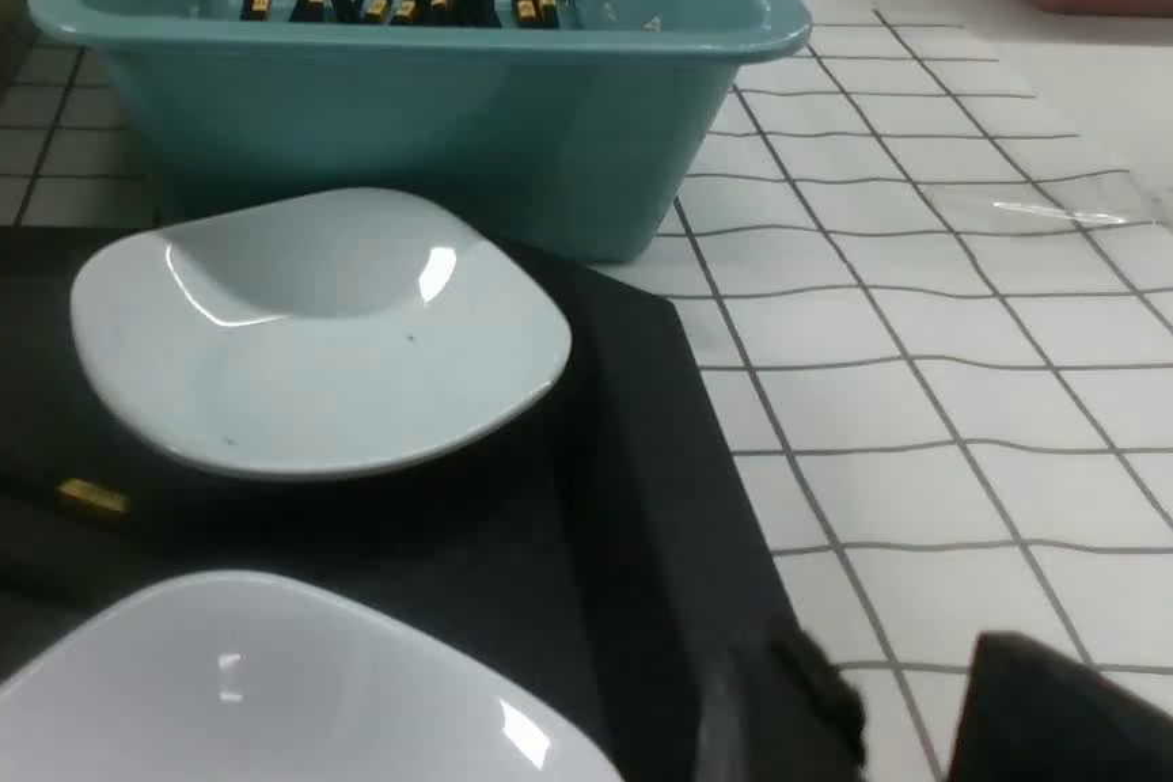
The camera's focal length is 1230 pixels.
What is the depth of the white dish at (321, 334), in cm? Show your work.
True span ≈ 13.0 cm
Edge pixels: (94, 389), (541, 290)
Span in the image = √((541 - 94)² + (389 - 290)²) = 458 px
Depth = focal length · true span / span in the image = 1230 · 13.0 / 458 = 34.9 cm
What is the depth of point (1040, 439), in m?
0.365
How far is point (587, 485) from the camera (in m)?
0.320
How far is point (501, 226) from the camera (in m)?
0.416
